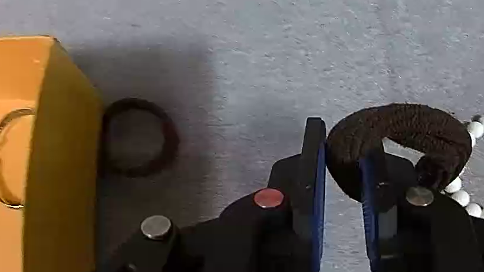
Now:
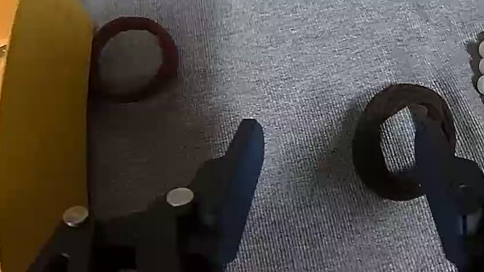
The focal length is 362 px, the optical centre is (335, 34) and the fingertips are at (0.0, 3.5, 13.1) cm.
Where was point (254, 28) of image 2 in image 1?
[245, 122]
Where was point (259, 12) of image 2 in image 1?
[251, 108]
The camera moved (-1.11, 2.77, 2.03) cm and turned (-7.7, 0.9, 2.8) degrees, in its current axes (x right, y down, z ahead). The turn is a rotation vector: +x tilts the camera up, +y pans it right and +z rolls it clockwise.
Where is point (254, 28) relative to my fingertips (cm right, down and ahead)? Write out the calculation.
Match in image 1: (245, 122)
Lens distortion: too large to triangulate
Depth by eye ≈ 17.2 cm
Right of the camera = (x - centre x) × depth / focal length = (254 - 335) × 17.2 / 362 = -3.8 cm
Down from the camera = (y - centre y) × depth / focal length = (28 - 34) × 17.2 / 362 = -0.3 cm
From the fingertips = (right, down, depth) - fingertips = (-3.8, -0.3, 17.2) - (0.0, 3.5, 13.1) = (-3.8, -3.8, 4.1) cm
Would closing now pinch that exact spot? no
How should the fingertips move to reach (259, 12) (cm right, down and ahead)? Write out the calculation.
Match in image 1: (251, 108)
Lens distortion: small
Corrected for the turn = (251, 108) rotated by (7.7, -0.9, -2.8) degrees = (249, 63)
Disparity in y = 63 - 12 = 51 px
Pixels from centre = 63 - 34 = 29 px
Depth = (focal length × move down - pixels from centre × move ahead) / disparity = (362 × 2.77 - 29 × 2.03) / 51 = (1002.74 - 58.87) / 51 = 943.87 / 51 = 18.5 cm
Right of the camera = (x - centre x) × depth / focal length = (259 - 335) × 18.5 / 362 = -3.9 cm
Down from the camera = (y - centre y) × depth / focal length = (12 - 34) × 18.5 / 362 = -1.1 cm
From the fingertips = (right, down, depth) - fingertips = (-3.9, -1.1, 18.5) - (0.0, 3.5, 13.1) = (-3.9, -4.6, 5.4) cm
Would closing now pinch that exact spot? no
